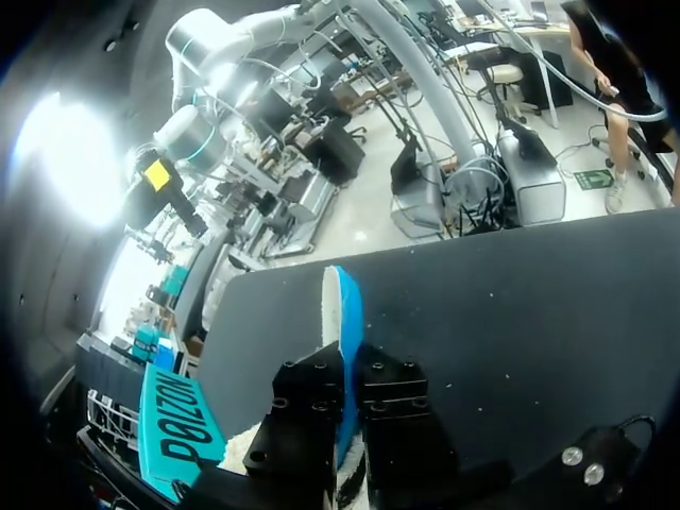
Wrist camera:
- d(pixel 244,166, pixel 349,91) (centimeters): 197
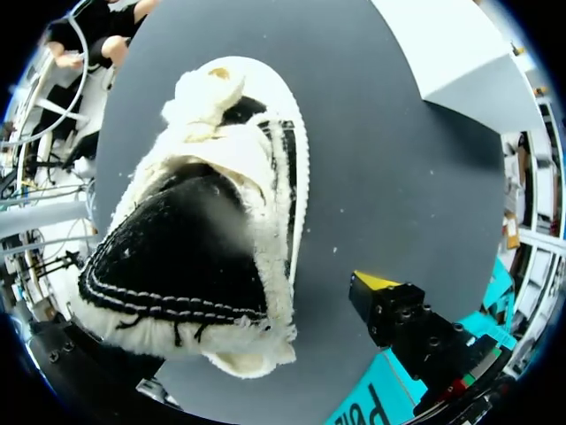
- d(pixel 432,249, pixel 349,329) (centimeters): 13
